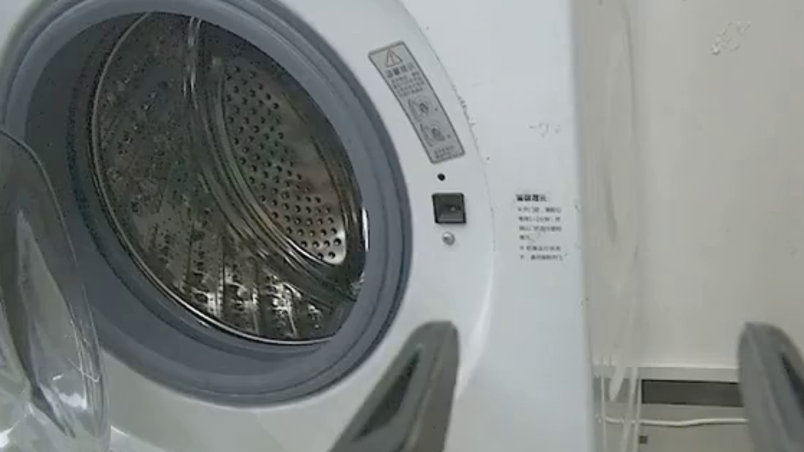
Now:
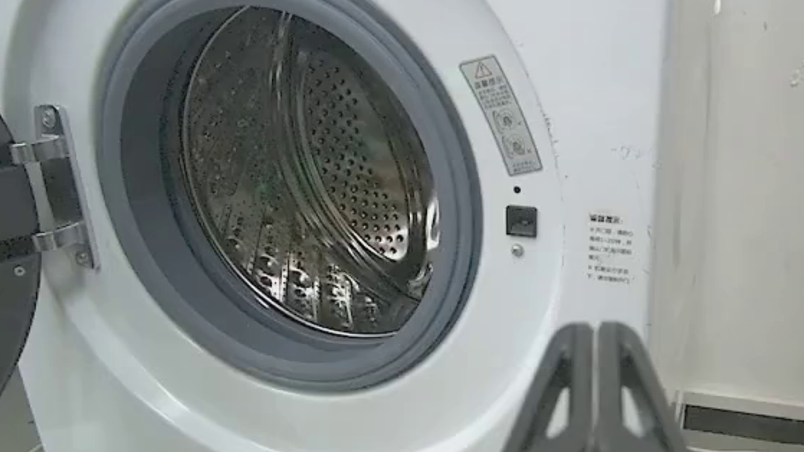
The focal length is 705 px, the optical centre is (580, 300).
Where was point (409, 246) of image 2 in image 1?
[347, 249]
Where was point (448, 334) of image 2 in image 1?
[387, 330]
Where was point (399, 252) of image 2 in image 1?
[338, 256]
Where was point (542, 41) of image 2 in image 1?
[450, 23]
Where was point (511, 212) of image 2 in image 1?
[437, 200]
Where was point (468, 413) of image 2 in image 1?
hidden
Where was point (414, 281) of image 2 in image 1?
[356, 283]
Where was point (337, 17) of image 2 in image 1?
[238, 17]
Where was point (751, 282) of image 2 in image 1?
[694, 253]
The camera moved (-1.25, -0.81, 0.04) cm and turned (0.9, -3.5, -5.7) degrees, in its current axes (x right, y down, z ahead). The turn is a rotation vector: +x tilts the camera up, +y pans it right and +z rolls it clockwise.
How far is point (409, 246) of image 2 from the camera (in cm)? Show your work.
Same point in image 1: (347, 249)
Lens distortion: small
Without the rotation = (347, 249) rotated by (-0.9, 3.5, 5.7) degrees = (400, 241)
Disparity in x = 400 - 409 = -9 px, too small to triangulate
Estimated depth ~ 93.7 cm
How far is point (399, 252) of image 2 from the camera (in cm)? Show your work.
Same point in image 1: (338, 256)
Lens distortion: small
Without the rotation = (338, 256) rotated by (-0.9, 3.5, 5.7) degrees = (390, 247)
Disparity in x = 390 - 399 = -9 px, too small to triangulate
Estimated depth ~ 94.0 cm
